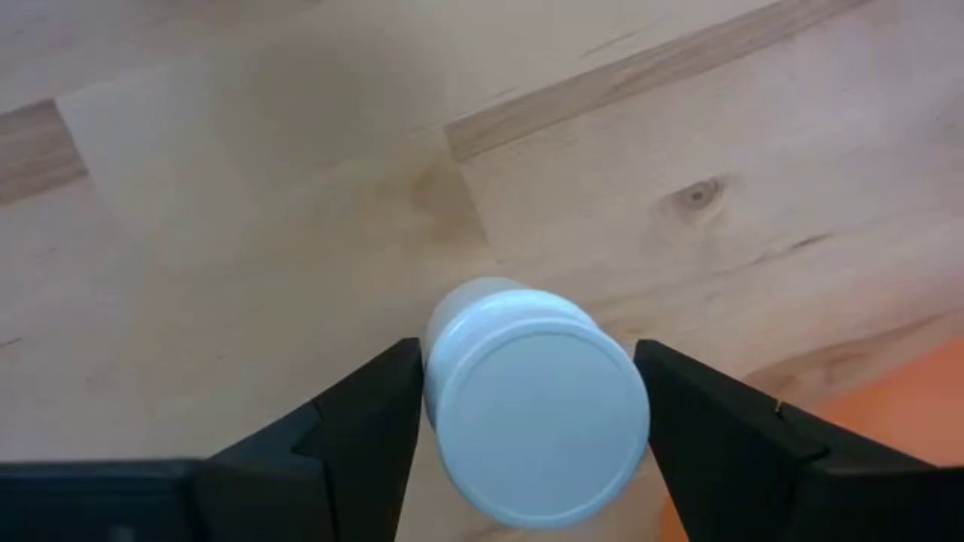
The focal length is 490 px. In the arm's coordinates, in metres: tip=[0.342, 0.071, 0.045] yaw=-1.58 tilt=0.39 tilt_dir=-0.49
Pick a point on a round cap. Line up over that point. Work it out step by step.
Round cap: pixel (451, 362)
Going straight down, the gripper lands at: (531, 360)
Offset right in the image ≈ -0.021 m
Offset up in the image ≈ 0.005 m
Image right, in the arm's axes = (cos(yaw), sin(yaw)) = (cos(-1.58), sin(-1.58)) = (-0.009, -1.000)
Image up, in the arm's axes = (-sin(yaw), cos(yaw)) = (1.000, -0.009)
Move = offset right × image right + offset up × image up = -0.021 × (-0.009, -1.000) + 0.005 × (1.000, -0.009) = (0.005, 0.021) m
Target = tip + move = (0.342, 0.071) + (0.005, 0.021) = (0.347, 0.092) m
Distance to move = √(0.005² + 0.021²) = 0.022 m
Already lined up (within 0.02 m)? 0.022 ≥ 0.02, so no
